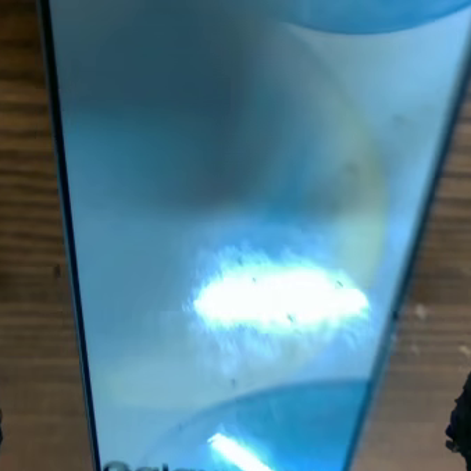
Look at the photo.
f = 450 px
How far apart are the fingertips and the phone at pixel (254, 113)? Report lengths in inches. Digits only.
2.5
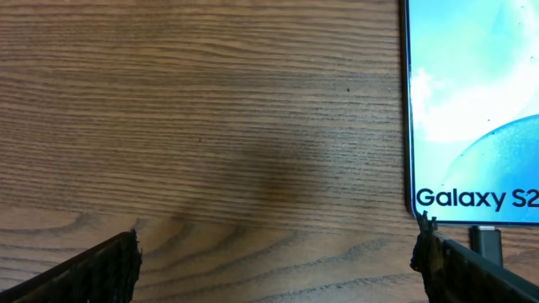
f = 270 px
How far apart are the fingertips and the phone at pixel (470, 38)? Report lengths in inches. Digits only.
6.0
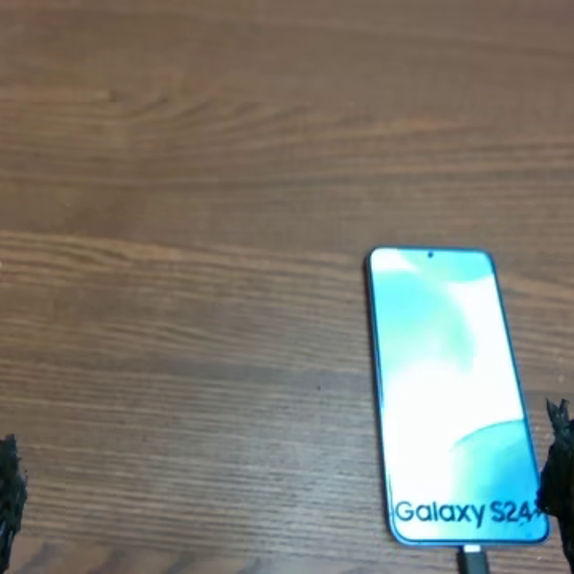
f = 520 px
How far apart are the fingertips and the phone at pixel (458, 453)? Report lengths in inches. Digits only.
7.6
